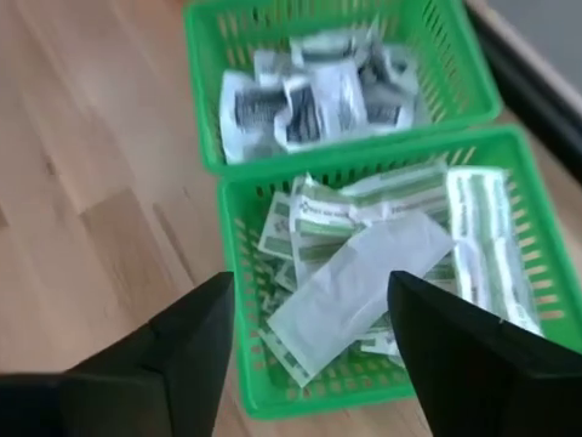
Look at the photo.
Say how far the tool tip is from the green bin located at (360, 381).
About 3.4 in.
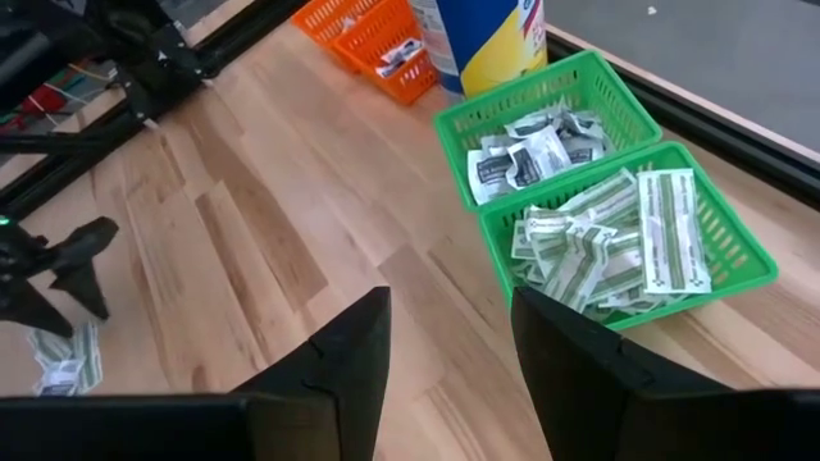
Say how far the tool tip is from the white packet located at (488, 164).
About 9.9 in.
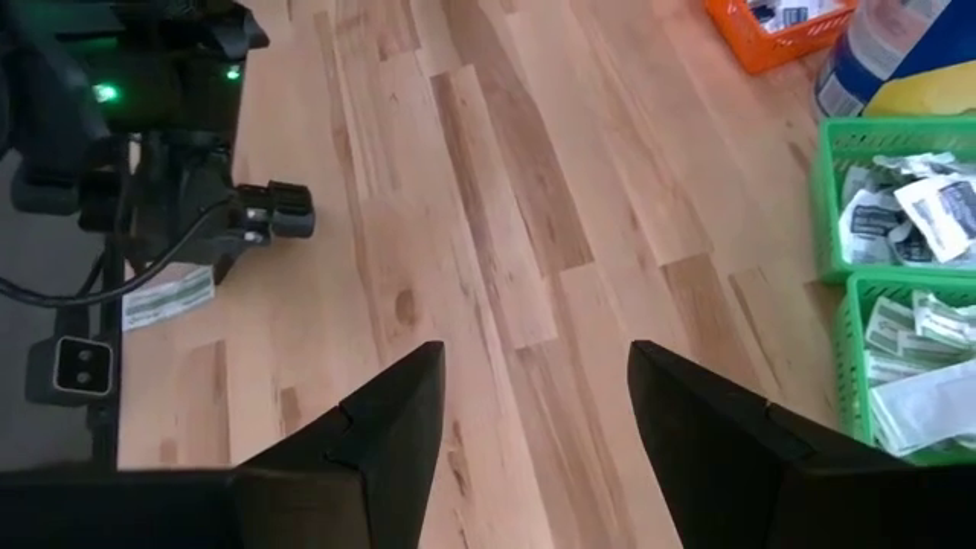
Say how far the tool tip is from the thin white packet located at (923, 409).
About 11.4 in.
